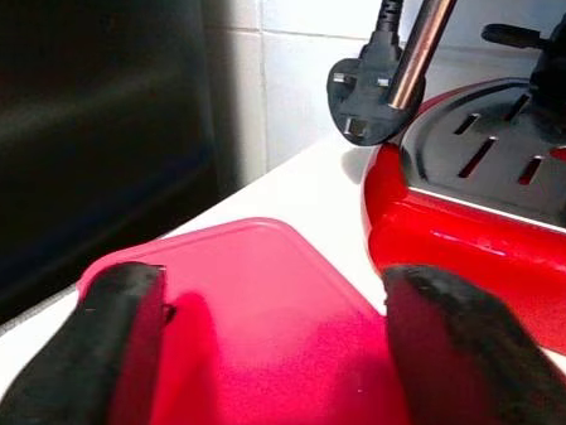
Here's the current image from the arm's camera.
Checking: how far is the spot at x=407, y=294 from my camera right now in meters?
0.094
Is the spot at x=110, y=319 less than 0.03 m from the camera?
No
From where this photo was taken, how far away is the spot at x=188, y=104 in meters?
0.440
Kindly provide the distance between the spot at x=462, y=157 and the spot at x=188, y=104. (Unit: meters)
0.260
Determine whether the spot at x=546, y=141 is located at a distance greater than 0.2 m from the camera.
Yes
what is distance of the spot at x=34, y=274 to the camera
(Unit: meters)
0.356
Is it more than 0.3 m from the camera to the spot at x=115, y=209?
Yes
